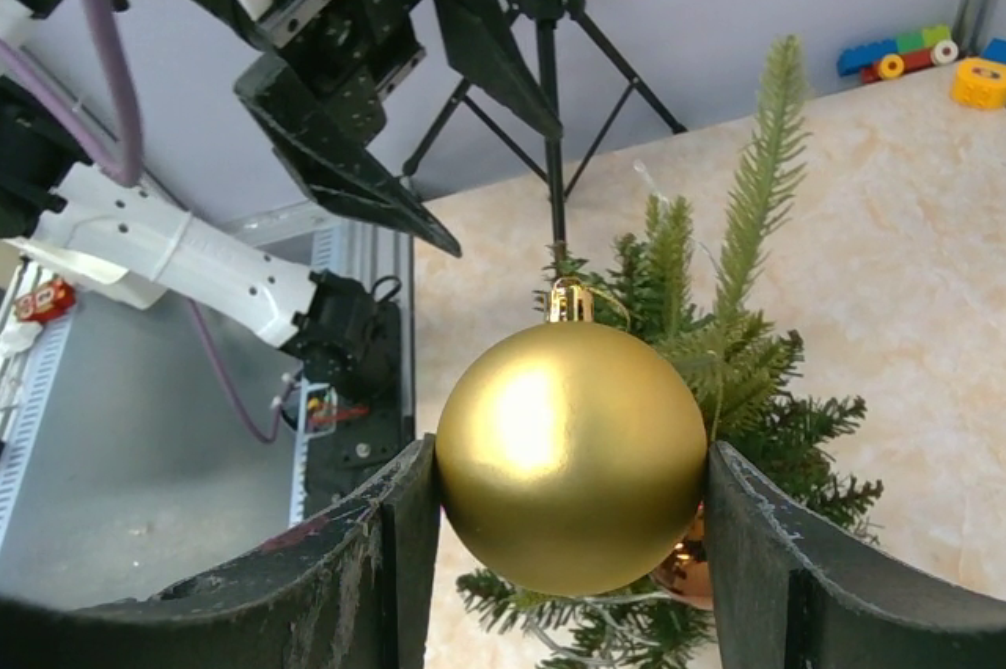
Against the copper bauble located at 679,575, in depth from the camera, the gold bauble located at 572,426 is closer.
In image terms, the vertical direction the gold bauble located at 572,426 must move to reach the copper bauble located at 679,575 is down.
